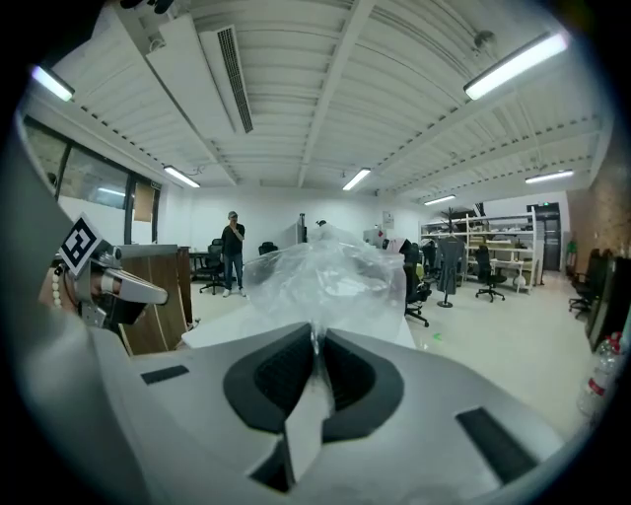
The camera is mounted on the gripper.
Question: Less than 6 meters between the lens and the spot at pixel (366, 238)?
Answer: yes

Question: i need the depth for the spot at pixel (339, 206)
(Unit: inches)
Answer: around 168.1 inches

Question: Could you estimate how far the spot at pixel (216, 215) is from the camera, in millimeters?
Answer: around 3677 millimeters

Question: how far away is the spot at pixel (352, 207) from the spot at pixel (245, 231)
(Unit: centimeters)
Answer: around 316.7 centimeters

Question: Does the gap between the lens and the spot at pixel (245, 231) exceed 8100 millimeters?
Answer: no

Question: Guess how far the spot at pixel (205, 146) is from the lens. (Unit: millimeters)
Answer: around 1847 millimeters

